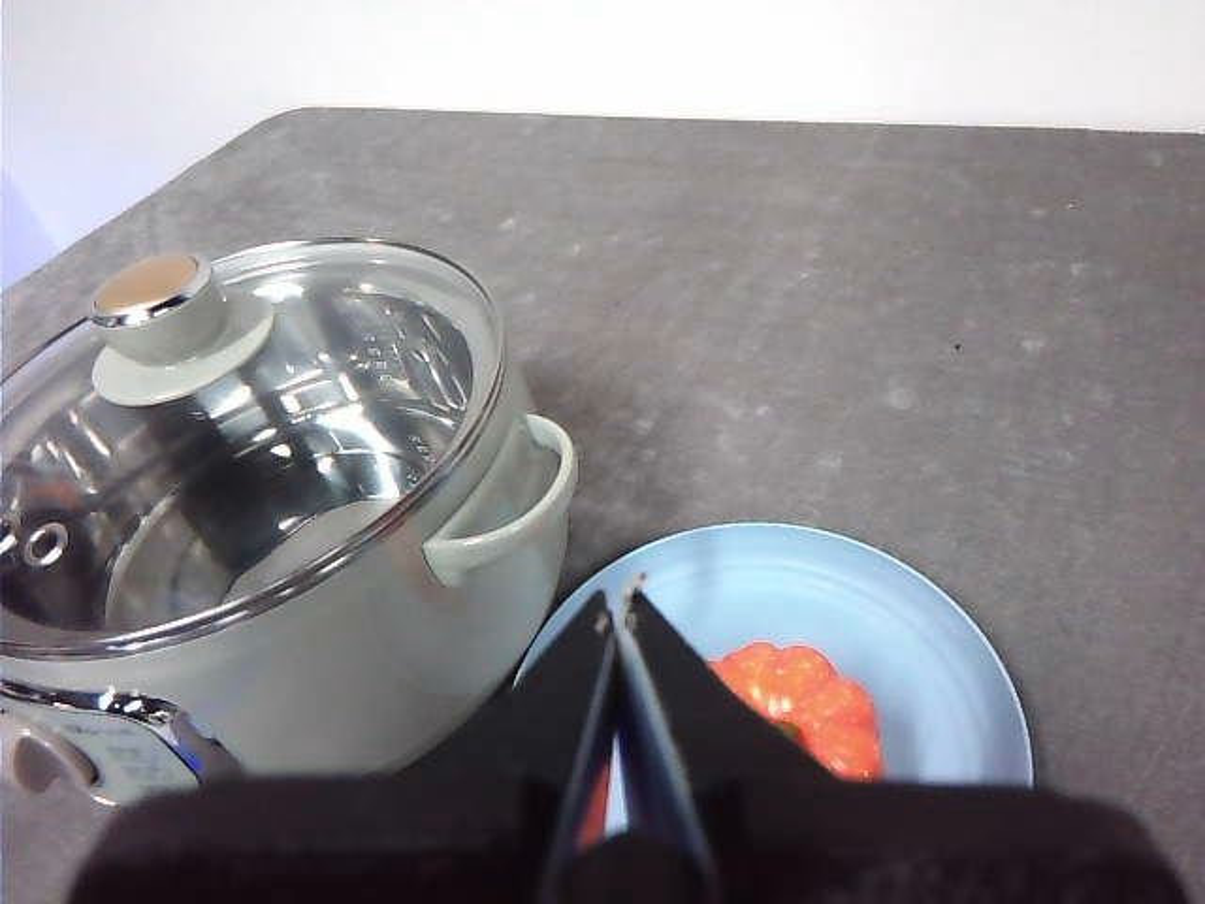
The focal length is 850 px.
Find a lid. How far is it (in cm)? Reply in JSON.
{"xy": [249, 413], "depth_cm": 43.2}
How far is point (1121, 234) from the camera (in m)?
0.548
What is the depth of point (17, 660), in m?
0.270
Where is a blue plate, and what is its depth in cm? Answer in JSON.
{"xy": [735, 584], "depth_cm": 39.9}
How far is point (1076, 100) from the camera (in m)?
0.646
